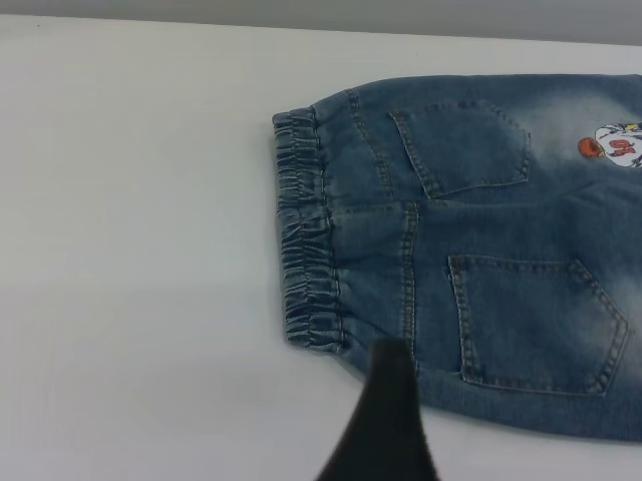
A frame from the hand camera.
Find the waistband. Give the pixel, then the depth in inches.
column 306, row 230, 20 inches
